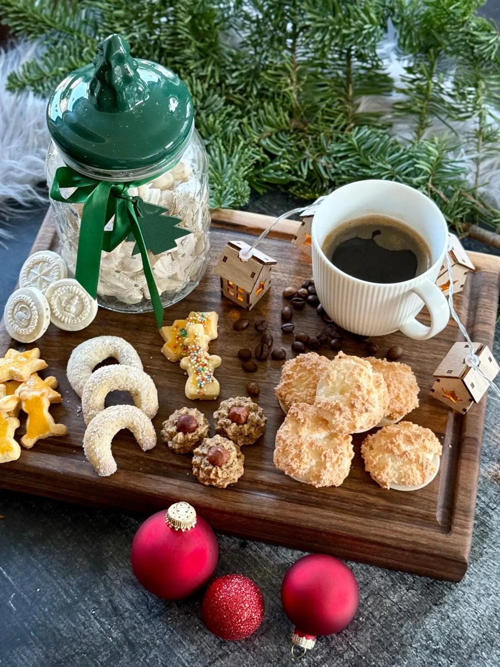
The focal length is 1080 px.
<question>For this image, determine the depth of the green ceramic jar lid. Answer in a sentence.</question>
<answer>The depth is 72.1 cm.</answer>
<question>Estimate the distance from the camera to the surface at (416, 266). Tell me briefly.</question>
<answer>Estimated at 80.2 cm.</answer>
<question>I'd like the distance from the camera to the coconut macaroon at (312, 448). Tell me briefly.</question>
<answer>74.0 cm, roughly.</answer>
